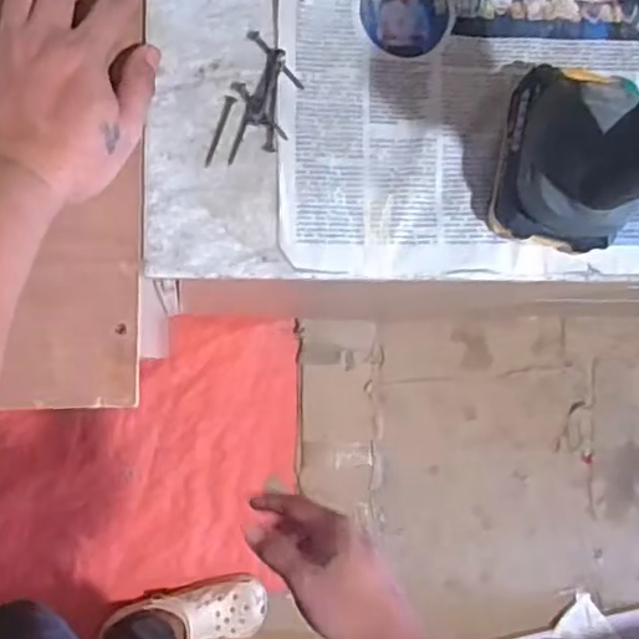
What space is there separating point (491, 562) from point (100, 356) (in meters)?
1.142

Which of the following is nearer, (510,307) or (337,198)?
(337,198)

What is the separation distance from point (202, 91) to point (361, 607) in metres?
0.361

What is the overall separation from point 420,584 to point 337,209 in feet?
3.513

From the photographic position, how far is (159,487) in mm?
1345

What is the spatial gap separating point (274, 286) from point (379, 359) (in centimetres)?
24.0

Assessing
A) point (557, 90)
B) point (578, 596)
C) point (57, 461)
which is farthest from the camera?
point (578, 596)

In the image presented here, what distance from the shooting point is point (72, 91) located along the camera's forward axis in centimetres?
42.1

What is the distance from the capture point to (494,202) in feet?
1.648

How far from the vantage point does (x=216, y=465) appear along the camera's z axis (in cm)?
137.3

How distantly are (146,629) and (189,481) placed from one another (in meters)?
0.256

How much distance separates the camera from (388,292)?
1.390 m

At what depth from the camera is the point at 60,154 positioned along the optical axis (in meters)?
0.414

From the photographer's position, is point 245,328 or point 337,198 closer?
point 337,198

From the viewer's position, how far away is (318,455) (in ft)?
4.557

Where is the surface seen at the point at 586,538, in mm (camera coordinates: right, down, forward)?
(505, 417, 1455)

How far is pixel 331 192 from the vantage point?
0.494 m

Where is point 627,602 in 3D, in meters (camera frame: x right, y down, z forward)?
(0.577, 0.532, 1.445)

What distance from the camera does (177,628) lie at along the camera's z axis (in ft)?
4.189

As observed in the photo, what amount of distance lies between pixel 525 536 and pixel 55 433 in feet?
2.909

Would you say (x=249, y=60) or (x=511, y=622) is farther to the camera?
(x=511, y=622)

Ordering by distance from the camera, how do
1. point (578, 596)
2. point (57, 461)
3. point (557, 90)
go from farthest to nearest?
point (578, 596)
point (57, 461)
point (557, 90)

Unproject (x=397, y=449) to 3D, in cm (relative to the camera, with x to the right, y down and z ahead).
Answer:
(14.3, 24.2, 140.8)
